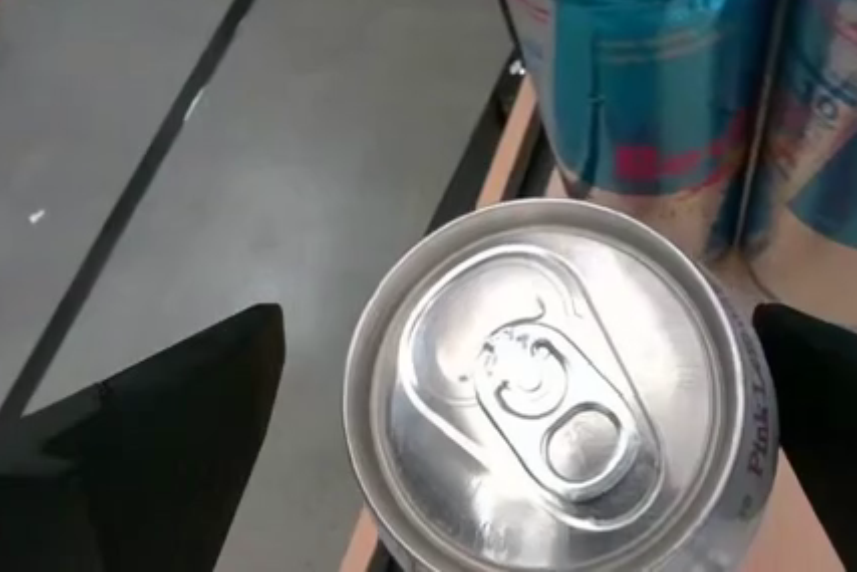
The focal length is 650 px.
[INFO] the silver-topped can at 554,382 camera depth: 8.4 centimetres
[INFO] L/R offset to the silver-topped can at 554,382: 0.4 centimetres to the right
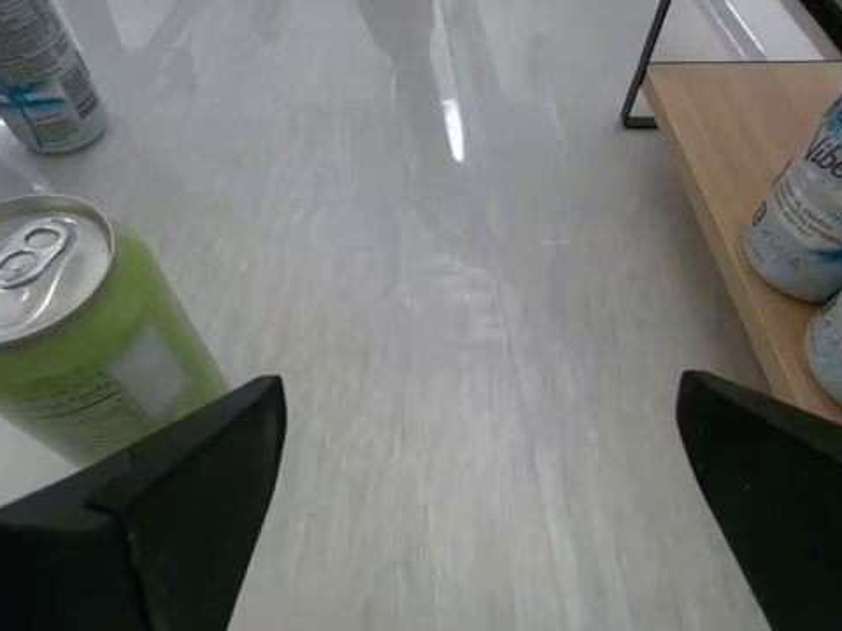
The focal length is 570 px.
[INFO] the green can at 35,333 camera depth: 15.2 centimetres
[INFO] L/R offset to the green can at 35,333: 11.7 centimetres to the left
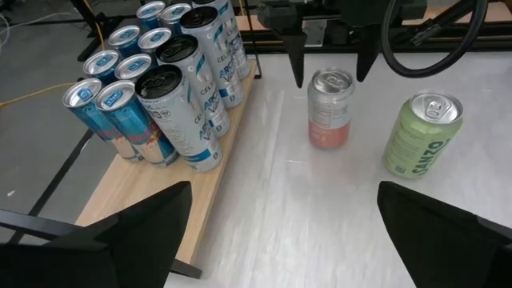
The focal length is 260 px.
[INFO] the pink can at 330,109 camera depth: 34.6 centimetres
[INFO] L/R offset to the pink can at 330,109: 8.6 centimetres to the right
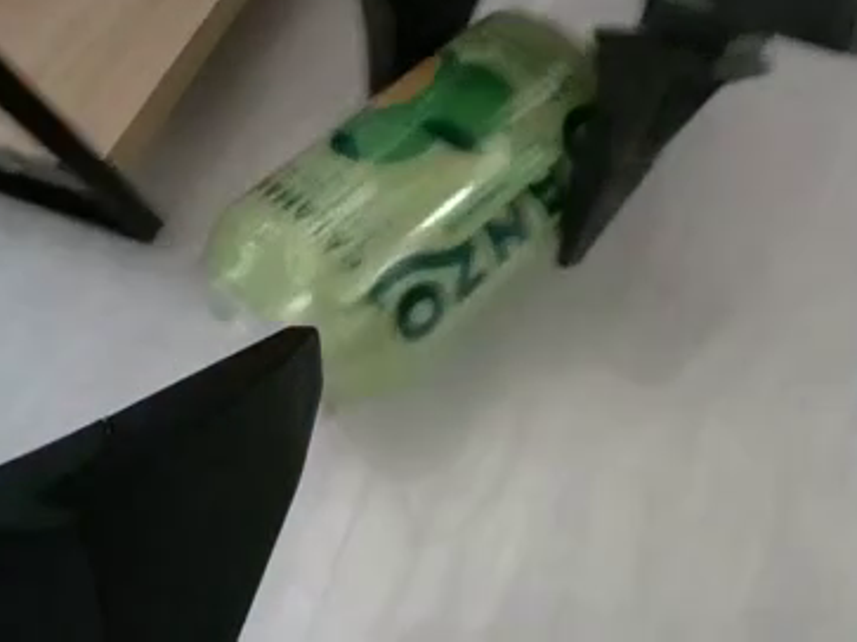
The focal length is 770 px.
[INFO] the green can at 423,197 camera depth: 18.6 centimetres
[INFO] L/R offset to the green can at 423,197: 3.3 centimetres to the left
